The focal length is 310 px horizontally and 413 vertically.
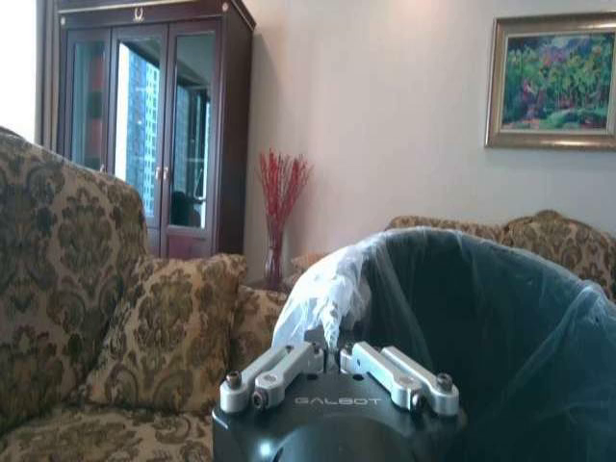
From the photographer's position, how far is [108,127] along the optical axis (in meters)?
2.47

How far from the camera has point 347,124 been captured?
7.904ft

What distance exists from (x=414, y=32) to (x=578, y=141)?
1222 mm

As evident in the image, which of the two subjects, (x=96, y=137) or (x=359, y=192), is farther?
(x=96, y=137)

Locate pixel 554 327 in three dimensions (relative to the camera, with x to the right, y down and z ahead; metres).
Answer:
(0.187, 0.055, 0.239)

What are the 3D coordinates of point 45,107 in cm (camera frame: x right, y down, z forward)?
(-218.0, -76.6, 254.7)

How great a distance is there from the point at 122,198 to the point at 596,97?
8.973 feet

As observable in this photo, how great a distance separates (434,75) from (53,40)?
303.9 centimetres

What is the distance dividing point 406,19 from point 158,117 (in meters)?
1.93

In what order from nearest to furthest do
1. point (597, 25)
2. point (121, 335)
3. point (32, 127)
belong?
point (121, 335), point (597, 25), point (32, 127)

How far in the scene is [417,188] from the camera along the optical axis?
89.83 inches

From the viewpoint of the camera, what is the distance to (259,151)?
8.485 feet

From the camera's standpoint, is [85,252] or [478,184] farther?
[478,184]

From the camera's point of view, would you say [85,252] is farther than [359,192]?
No

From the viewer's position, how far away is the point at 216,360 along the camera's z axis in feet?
3.03

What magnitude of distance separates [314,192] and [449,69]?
3.894 ft

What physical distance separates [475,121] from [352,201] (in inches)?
37.70

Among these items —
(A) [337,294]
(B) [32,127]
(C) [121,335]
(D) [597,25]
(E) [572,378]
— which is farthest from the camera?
(B) [32,127]

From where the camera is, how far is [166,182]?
91.33 inches

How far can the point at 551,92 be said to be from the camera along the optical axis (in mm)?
2073

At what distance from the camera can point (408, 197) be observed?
2295 mm

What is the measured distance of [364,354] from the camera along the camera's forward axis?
0.16 metres

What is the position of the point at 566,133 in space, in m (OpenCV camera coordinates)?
(1.686, -0.491, 2.059)
